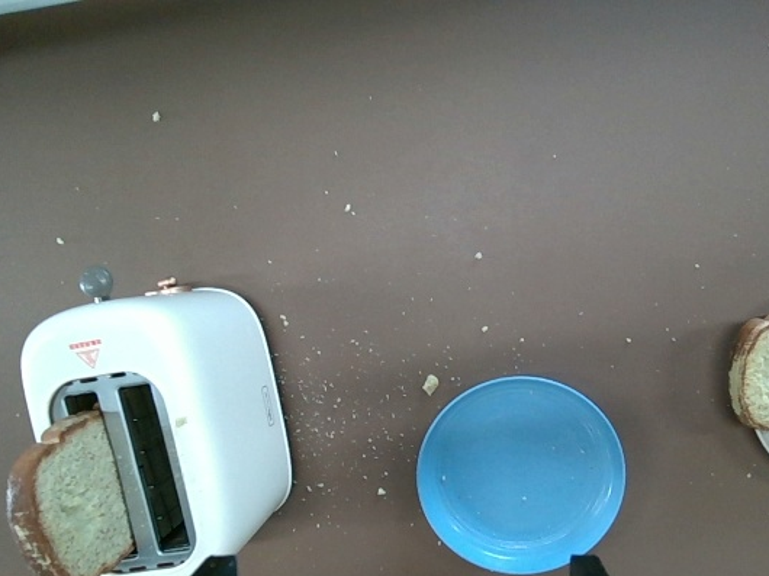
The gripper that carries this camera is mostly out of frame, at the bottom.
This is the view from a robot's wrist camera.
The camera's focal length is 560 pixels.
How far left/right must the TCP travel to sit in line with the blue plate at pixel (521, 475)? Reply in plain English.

88 millimetres to the right, roughly.

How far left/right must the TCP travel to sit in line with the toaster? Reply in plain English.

179 millimetres to the left, roughly.

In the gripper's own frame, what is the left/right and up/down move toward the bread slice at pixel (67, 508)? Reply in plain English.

The gripper should go 233 millimetres to the left and 55 millimetres down.

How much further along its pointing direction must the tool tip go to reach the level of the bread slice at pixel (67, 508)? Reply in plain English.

Still 192 millimetres.

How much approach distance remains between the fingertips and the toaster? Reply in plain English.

Roughly 234 millimetres ahead of the tips.

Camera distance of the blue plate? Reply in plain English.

Its depth is about 552 millimetres.

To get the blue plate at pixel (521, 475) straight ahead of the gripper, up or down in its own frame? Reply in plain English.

In gripper coordinates, the vertical direction toward the blue plate at pixel (521, 475) is down.

